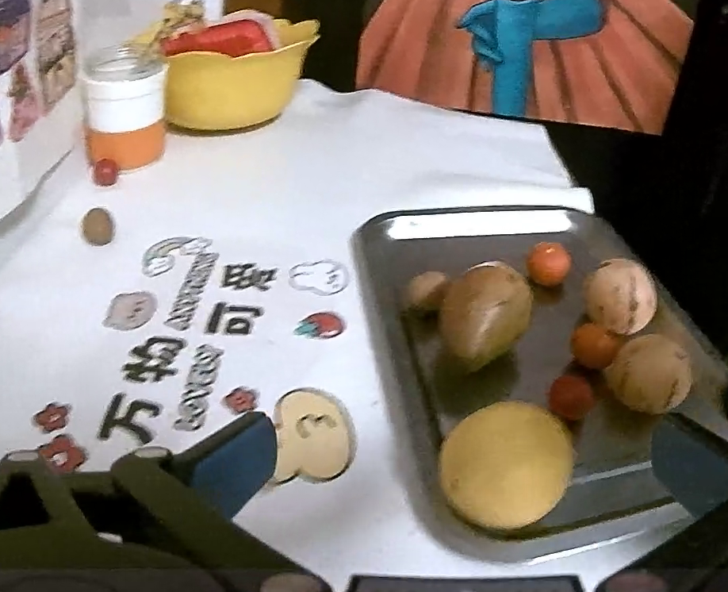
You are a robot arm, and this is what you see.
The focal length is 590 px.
How much farther away does the small red fruit at (102, 173) sit than the yellow round fruit at (504, 467)? No need to be exact. Answer in a sentence.
Answer: Relative to the yellow round fruit at (504, 467), the small red fruit at (102, 173) is further back by 27cm.
Depth of the mango at (484, 313) from the viewer? No need to be exact. Answer in a sentence.
Answer: Along the camera's viewing axis, the mango at (484, 313) is 32cm out.
Estimate how far from the lens the yellow bowl at (237, 82) is. No need to be exact. Answer in a sentence.
Answer: In camera coordinates, the yellow bowl at (237, 82) has a depth of 56cm.
I need to know which is nearer the camera, the steel tray at (465, 223) or the red tomato at (572, 397). Answer in a sentence.
Answer: The nearer to the camera, of the steel tray at (465, 223) and the red tomato at (572, 397), is the red tomato.
What depth does the camera see point (284, 530) at? No need to be exact. Answer in a sentence.
Answer: Measured from the camera, point (284, 530) is 25cm away.
If I drew a straight line from the small red fruit at (102, 173) to the steel tray at (465, 223), how long would it be? No need to be exact. Answer in a sentence.
Answer: The segment joining the small red fruit at (102, 173) and the steel tray at (465, 223) has a length of 33cm.
If I'm looking through this camera, how far away is point (70, 509)? No need to be exact. Answer in a sentence.
Answer: From the viewpoint of this photo, point (70, 509) is 8cm away.
